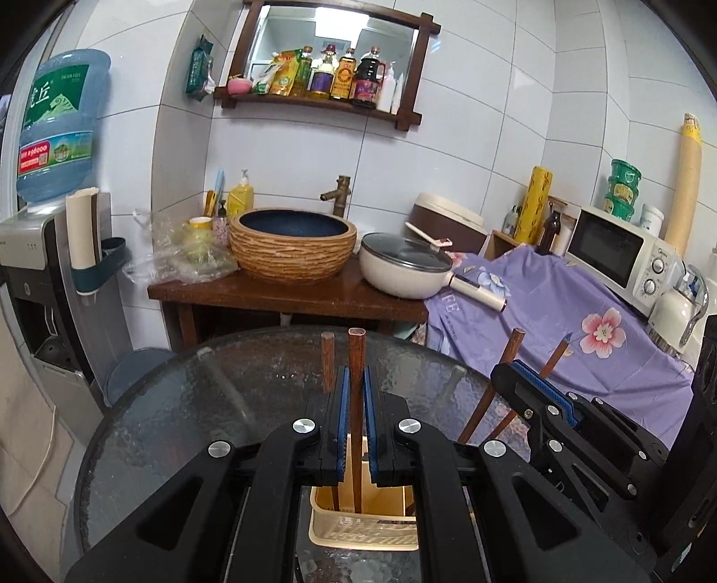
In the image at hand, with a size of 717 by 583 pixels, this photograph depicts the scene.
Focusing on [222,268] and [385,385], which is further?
[222,268]

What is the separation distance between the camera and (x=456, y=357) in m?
0.74

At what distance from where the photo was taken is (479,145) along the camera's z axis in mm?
964

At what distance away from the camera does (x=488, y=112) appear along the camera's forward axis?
88.4 cm

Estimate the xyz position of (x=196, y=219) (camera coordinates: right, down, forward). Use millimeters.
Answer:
(-572, -292, 820)

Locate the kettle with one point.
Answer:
[676, 309]

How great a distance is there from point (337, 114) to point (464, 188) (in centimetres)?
61.5

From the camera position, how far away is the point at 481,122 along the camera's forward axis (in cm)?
90.9

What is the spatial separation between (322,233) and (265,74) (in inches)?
24.67

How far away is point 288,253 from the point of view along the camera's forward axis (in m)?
0.65

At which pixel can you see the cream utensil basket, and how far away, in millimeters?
[363,533], 171 millimeters

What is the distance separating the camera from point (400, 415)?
8.6 cm

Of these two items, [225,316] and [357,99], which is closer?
[357,99]

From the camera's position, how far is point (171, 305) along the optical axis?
71.3 cm

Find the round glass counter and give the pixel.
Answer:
[179,403]

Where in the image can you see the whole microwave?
[623, 255]

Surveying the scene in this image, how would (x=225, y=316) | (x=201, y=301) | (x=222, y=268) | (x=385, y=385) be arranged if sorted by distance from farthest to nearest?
1. (x=225, y=316)
2. (x=222, y=268)
3. (x=201, y=301)
4. (x=385, y=385)

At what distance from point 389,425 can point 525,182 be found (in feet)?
4.65

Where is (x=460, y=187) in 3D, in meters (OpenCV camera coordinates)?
(0.438, -0.492, 1.053)

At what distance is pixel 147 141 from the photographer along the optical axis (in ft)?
1.47

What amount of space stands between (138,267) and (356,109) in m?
0.84
